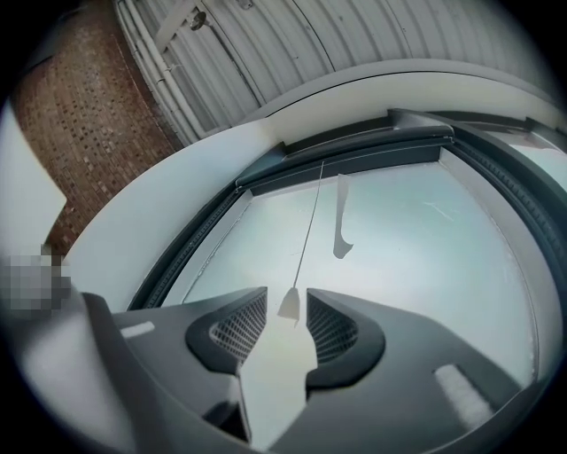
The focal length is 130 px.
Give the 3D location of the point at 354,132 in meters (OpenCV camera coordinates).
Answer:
(0.503, -0.660, 0.804)

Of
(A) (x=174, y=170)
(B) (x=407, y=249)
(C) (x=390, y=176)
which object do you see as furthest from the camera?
(A) (x=174, y=170)

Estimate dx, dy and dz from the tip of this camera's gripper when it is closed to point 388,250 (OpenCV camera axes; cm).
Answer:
(17.6, -0.7, 8.0)

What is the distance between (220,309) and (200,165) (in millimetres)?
612

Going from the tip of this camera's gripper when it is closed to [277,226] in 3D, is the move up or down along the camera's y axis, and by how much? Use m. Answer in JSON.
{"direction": "up", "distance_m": 0.042}

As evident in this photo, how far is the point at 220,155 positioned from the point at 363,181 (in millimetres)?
630

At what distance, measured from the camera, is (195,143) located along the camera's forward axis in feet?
1.511

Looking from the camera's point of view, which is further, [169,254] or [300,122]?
[300,122]

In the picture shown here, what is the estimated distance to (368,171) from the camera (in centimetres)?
37.1

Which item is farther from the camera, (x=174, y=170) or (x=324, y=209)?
(x=174, y=170)

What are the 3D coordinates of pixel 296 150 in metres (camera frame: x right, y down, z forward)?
(0.088, -0.619, 1.057)

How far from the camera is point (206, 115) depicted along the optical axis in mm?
1294

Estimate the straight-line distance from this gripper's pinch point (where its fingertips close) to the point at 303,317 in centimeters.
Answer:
10.6

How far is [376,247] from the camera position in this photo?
201 millimetres

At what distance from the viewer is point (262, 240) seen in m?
0.351

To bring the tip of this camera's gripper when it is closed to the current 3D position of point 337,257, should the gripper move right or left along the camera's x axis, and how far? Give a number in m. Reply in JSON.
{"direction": "right", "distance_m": 0.098}

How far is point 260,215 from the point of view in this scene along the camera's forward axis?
0.461m

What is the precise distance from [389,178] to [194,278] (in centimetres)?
65.0

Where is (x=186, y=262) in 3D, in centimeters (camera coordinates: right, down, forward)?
(-30.9, 12.2, 35.0)

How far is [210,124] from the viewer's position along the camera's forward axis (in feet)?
4.500

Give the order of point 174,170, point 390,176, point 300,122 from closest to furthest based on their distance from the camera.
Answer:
point 390,176, point 174,170, point 300,122

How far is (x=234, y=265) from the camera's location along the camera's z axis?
327 mm

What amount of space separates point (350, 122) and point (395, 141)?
29.94 inches

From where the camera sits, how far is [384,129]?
69.1 cm

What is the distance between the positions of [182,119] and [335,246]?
1.851 meters

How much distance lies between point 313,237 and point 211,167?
0.551 meters
